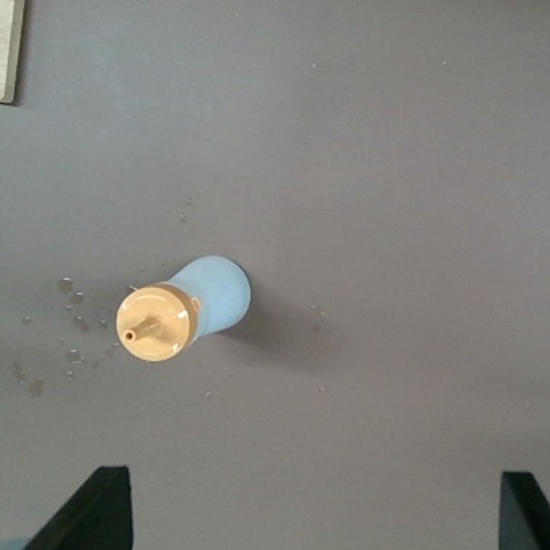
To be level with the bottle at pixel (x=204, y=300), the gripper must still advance 12.5 in.
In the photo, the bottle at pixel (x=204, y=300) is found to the left of the gripper.
